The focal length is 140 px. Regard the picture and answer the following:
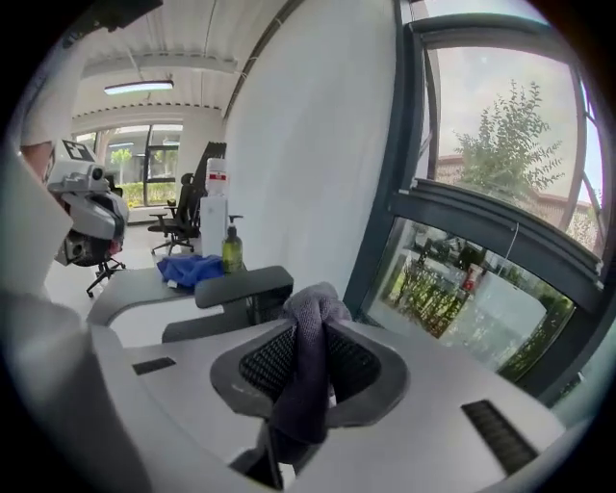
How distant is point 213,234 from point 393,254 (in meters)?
1.865

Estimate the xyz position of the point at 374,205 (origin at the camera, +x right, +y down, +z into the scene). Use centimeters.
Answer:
(19.7, -13.2, 42.1)

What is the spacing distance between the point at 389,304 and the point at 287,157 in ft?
2.400

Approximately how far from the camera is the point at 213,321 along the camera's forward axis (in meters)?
0.142

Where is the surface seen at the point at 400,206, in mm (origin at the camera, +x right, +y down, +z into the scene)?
(283, -131, 409)

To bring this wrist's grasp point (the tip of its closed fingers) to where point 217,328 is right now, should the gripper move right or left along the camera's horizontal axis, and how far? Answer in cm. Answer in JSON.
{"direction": "left", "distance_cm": 10.0}

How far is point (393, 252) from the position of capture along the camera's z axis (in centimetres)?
55.7

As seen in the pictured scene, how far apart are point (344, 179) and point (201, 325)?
390 mm

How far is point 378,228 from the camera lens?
1.530 feet

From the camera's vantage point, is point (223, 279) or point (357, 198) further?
point (357, 198)

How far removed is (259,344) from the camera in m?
0.066

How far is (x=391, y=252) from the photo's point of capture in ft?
1.834

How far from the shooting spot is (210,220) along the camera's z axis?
1503 mm

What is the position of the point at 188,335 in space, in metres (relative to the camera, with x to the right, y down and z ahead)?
(-0.133, 0.095, 0.114)

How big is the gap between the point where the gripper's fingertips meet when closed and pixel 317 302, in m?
0.016

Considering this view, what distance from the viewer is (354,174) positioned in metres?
0.345

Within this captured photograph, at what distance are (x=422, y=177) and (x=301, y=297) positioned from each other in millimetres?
496

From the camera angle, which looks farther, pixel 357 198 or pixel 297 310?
pixel 357 198

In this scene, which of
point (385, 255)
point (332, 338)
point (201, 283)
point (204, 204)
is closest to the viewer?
point (332, 338)

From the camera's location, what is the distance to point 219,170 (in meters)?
1.378

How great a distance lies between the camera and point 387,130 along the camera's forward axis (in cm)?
33.3

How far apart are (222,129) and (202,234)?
282.2 centimetres

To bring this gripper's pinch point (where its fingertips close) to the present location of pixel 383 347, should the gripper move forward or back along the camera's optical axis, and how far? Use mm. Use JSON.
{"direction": "back", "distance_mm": 46}

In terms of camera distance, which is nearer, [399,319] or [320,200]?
[320,200]

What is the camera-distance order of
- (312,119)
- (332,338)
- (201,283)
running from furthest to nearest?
(312,119), (201,283), (332,338)

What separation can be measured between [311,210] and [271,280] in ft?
0.815

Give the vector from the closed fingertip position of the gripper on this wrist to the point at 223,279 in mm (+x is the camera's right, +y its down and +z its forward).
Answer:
(-83, -20, 28)
